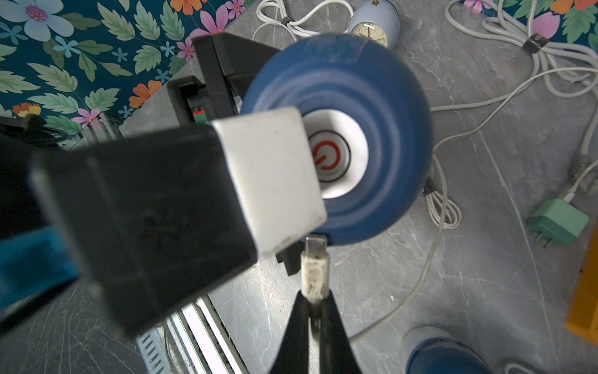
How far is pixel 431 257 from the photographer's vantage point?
1.013 ft

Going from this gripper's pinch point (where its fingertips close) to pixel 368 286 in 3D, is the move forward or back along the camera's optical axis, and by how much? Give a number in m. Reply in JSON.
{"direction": "forward", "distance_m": 0.224}

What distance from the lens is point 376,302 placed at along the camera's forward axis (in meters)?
0.312

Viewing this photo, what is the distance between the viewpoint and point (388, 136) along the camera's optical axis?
75 mm

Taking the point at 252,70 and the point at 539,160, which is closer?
the point at 252,70

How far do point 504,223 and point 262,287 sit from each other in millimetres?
380

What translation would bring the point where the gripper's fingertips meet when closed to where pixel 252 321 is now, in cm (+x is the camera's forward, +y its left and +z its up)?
(24.3, 9.1, -15.9)

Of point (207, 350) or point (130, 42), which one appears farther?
point (130, 42)

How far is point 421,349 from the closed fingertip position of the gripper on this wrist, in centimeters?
22.5

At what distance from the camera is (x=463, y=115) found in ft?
1.181

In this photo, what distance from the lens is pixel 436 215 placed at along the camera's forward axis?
0.326 m

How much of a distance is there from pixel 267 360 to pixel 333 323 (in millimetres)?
330

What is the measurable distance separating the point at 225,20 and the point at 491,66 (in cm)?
64.5

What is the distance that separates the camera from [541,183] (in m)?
0.310

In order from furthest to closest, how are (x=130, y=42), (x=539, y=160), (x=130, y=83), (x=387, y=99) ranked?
(x=130, y=83), (x=130, y=42), (x=539, y=160), (x=387, y=99)

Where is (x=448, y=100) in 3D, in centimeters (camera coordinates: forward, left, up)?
(37.2, -24.8, 13.5)

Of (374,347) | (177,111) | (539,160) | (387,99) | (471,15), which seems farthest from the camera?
(471,15)

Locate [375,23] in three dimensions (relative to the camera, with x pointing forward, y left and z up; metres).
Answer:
(0.333, -0.106, 0.235)

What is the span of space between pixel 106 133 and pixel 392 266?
70.6 centimetres

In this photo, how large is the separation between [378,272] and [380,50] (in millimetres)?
311

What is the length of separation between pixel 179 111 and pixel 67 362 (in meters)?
0.561

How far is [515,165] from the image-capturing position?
0.323 meters

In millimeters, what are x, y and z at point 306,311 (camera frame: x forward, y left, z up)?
(78, 1, -45)

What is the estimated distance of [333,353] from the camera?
2.43 inches

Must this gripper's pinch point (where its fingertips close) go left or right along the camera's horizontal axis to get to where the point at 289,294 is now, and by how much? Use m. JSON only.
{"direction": "left", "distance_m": 0.032}

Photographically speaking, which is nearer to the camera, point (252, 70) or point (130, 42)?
point (252, 70)

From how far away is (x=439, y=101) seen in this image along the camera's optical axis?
1.232 feet
